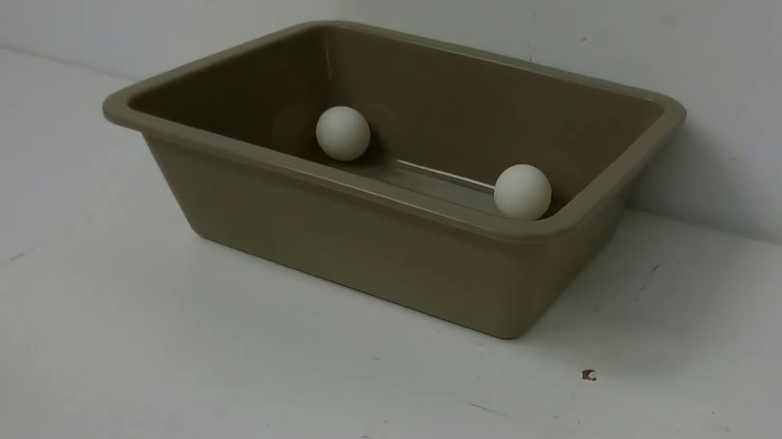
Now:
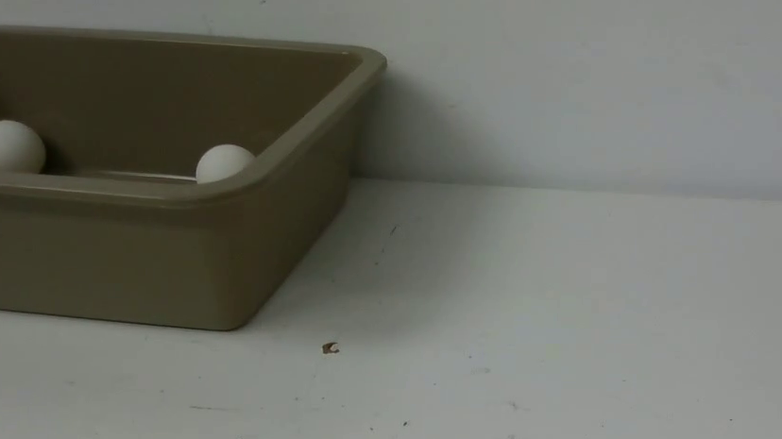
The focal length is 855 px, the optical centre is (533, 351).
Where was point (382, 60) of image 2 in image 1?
[682, 113]
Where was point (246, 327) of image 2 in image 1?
[520, 338]
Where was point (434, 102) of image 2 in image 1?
[718, 153]
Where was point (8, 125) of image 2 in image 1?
[347, 111]
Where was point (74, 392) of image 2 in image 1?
[378, 368]
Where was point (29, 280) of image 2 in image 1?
[357, 264]
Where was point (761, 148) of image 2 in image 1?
out of view
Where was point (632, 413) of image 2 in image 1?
out of view
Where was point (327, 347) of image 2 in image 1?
[586, 373]
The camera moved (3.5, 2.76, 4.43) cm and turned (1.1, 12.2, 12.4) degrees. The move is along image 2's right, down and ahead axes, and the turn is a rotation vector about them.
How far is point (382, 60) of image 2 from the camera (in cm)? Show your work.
Match in image 1: (682, 113)
Lens distortion: small
With the camera's turn undone = (682, 113) rotated by (-1.1, -12.2, -12.4) degrees = (448, 126)
Parallax in x = 448 − 382 = 66 px
Pixels from centre = 448 − 533 = -85 px
Depth = (focal length × move right − pixels from centre × move ahead) ÷ parallax = (855 × 3.5 − (-85) × 4.43) ÷ 66 = (2992.5 − (-376.55)) ÷ 66 = 3369.05 ÷ 66 = 51.0 cm
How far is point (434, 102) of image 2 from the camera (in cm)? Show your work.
Match in image 1: (718, 153)
Lens distortion: small
With the camera's turn undone = (718, 153) rotated by (-1.1, -12.2, -12.4) degrees = (490, 159)
Parallax in y = 159 − 102 = 57 px
Pixels from centre = 159 − 351 = -192 px
Depth = (focal length × move down − pixels from centre × move ahead) ÷ parallax = (855 × 2.76 − (-192) × 4.43) ÷ 57 = (2359.8 − (-850.56)) ÷ 57 = 3210.36 ÷ 57 = 56.3 cm
